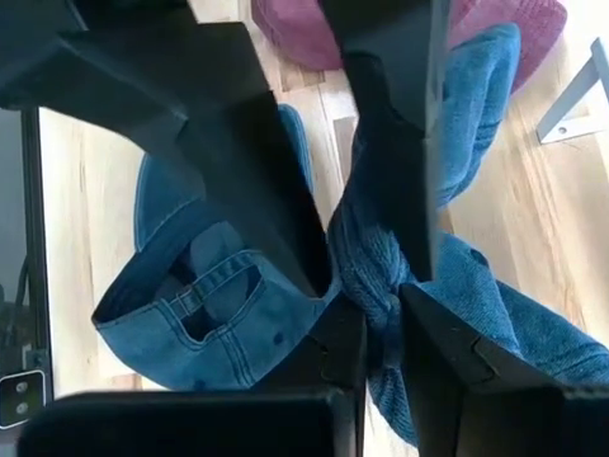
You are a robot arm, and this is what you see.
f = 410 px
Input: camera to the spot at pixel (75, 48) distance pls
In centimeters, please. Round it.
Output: 7
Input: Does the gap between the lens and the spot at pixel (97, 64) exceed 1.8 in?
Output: yes
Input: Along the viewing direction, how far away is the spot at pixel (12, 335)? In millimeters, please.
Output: 432
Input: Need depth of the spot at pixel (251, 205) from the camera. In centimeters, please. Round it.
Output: 9
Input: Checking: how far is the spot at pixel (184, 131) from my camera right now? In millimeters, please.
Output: 81
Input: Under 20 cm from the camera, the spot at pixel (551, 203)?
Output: no
